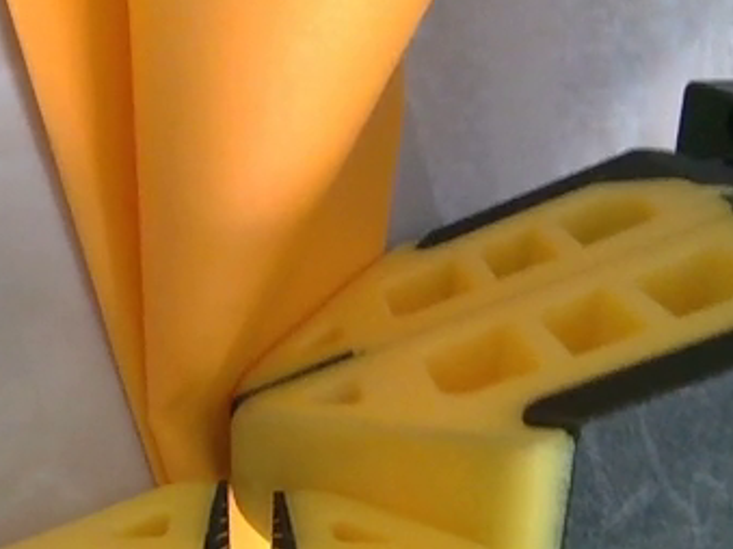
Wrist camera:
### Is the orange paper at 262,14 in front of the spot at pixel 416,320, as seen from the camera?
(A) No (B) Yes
(B) Yes

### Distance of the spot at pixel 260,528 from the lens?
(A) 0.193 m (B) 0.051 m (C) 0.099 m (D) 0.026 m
(C) 0.099 m

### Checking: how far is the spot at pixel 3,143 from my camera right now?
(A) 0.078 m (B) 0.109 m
(A) 0.078 m

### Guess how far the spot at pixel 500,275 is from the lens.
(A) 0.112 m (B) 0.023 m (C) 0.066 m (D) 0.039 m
(A) 0.112 m

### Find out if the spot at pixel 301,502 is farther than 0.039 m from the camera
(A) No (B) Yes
(B) Yes

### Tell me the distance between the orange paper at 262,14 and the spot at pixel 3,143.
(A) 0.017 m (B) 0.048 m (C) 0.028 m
(C) 0.028 m

